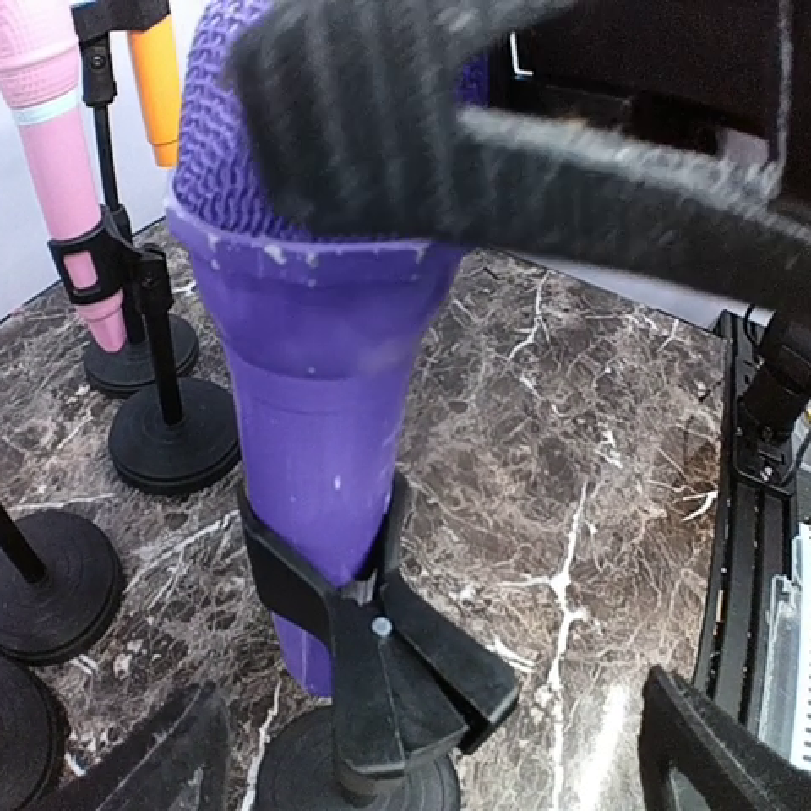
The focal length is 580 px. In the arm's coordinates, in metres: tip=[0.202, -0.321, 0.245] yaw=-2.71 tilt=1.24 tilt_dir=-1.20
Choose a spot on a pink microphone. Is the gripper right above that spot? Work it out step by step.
Pink microphone: at (32, 32)
Spot straight below the gripper: (426, 731)
Error right in the image ≈ -0.185 m
Error up in the image ≈ 0.213 m
Image right, in the arm's axes = (cos(yaw), sin(yaw)) = (cos(-2.71), sin(-2.71)) = (-0.908, -0.418)
Image up, in the arm's axes = (-sin(yaw), cos(yaw)) = (0.418, -0.908)
Move = error right * image right + error up * image up = -0.185 * (-0.908, -0.418) + 0.213 * (0.418, -0.908) = (0.257, -0.116) m
New position = tip + move = (0.202, -0.321) + (0.257, -0.116) = (0.459, -0.437) m
Distance to move = sqrt(0.257^2 + (-0.116)^2) = 0.282 m
Lined up (within 0.02 m)? 0.282 >= 0.02, so no
